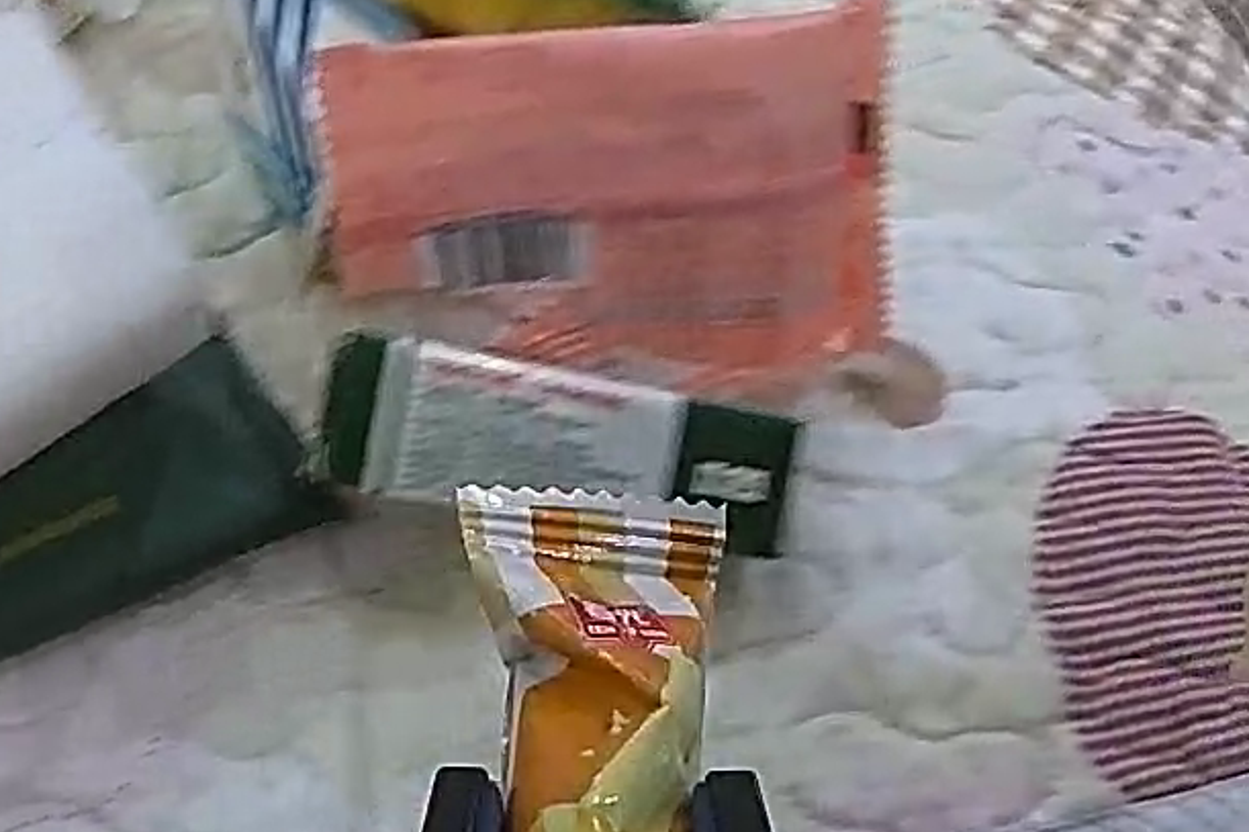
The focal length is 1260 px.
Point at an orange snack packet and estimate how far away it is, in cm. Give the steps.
Position in the image: (669, 195)
Edge pixels: (330, 238), (879, 181)
Size in pixels = sqrt((879 - 330)^2 + (238 - 181)^2) = 552 px
True size: about 9.5 cm
Depth = focal length * true size / size in pixels = 1260 * 9.5 / 552 = 21.7 cm
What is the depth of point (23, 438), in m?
0.159
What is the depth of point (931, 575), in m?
0.220
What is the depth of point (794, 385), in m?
0.238
